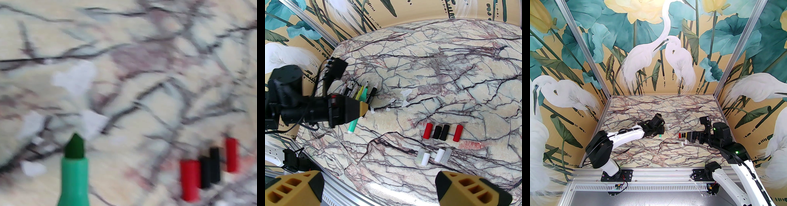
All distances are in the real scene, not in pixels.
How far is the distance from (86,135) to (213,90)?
162 mm

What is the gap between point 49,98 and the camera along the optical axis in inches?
6.88

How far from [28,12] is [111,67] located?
3.14 inches

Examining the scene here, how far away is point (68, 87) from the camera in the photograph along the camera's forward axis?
18.4cm

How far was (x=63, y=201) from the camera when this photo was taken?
0.06 meters

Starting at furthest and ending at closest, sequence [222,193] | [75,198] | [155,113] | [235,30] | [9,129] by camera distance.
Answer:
1. [235,30]
2. [222,193]
3. [155,113]
4. [9,129]
5. [75,198]

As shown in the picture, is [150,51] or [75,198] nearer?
[75,198]

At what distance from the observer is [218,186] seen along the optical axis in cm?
26.0

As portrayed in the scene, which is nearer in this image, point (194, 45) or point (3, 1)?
point (3, 1)

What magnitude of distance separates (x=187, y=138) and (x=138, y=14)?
0.13m

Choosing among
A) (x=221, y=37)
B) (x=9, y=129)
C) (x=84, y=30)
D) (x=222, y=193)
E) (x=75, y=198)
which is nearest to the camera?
(x=75, y=198)

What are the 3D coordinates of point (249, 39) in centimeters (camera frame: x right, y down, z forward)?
(19.9, -10.3, 36.0)

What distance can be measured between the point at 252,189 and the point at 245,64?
17.1 centimetres

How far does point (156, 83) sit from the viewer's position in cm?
23.0

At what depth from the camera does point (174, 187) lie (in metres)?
0.22

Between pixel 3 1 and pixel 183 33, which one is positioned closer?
pixel 3 1

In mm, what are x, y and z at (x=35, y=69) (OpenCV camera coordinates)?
(-65, -25, 173)

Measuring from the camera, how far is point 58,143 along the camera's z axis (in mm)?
173

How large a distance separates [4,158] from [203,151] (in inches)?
7.45

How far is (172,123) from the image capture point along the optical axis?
233mm

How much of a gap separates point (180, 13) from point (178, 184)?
0.18 metres

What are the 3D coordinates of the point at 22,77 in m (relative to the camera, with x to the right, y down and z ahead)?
(-0.073, -0.019, 0.167)

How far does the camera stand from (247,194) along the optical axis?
0.29 meters
